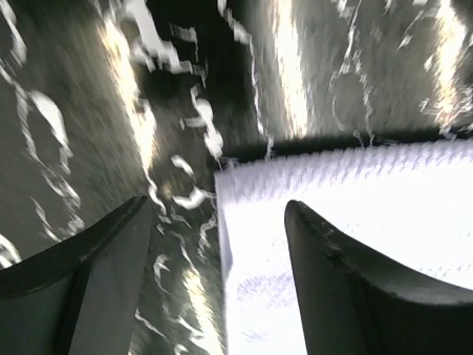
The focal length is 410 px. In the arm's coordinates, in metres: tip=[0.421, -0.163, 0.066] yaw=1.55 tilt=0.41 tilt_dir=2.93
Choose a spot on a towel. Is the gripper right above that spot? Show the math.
Towel: at (463, 211)
Where the gripper would land: (210, 145)
Offset right in the image ~ 0.136 m
Offset up in the image ~ -0.039 m
Image right, in the arm's axes = (cos(yaw), sin(yaw)) = (cos(1.55), sin(1.55)) = (0.021, 1.000)
Image up, in the arm's axes = (-sin(yaw), cos(yaw)) = (-1.000, 0.021)
Move = offset right * image right + offset up * image up = 0.136 * (0.021, 1.000) + (-0.039) * (-1.000, 0.021) = (0.042, 0.135) m
Goal = tip + move = (0.421, -0.163) + (0.042, 0.135) = (0.463, -0.028) m
Length of the move = sqrt(0.042**2 + 0.135**2) = 0.141 m
Lined up (within 0.02 m)? 0.141 >= 0.02, so no
